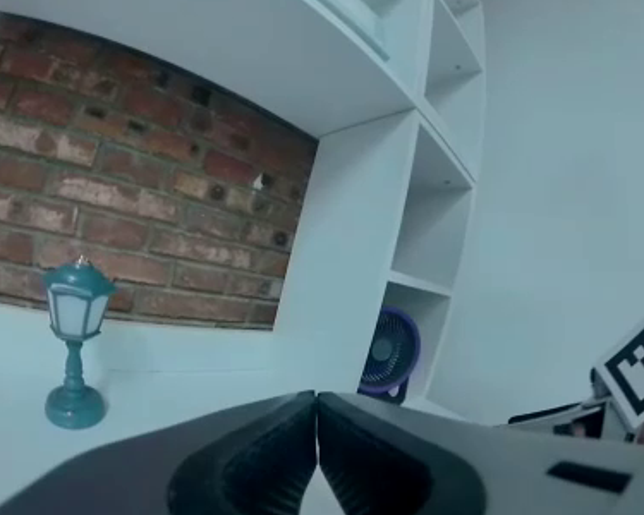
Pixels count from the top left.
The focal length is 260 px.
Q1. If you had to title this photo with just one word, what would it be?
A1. Alcove

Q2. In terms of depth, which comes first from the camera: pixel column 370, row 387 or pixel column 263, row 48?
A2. Pixel column 263, row 48.

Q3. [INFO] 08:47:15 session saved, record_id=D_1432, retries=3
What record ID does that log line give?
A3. The record ID in the log line is D_1432.

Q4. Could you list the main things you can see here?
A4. Lantern-style lamp, brick wall, white shelves, purple-rimmed fan, black gripper fingers

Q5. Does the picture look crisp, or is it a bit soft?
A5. It looks a bit soft, with a cool bluish tint over the pale surfaces.

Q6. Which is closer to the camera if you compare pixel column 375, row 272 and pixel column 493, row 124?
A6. Pixel column 375, row 272.

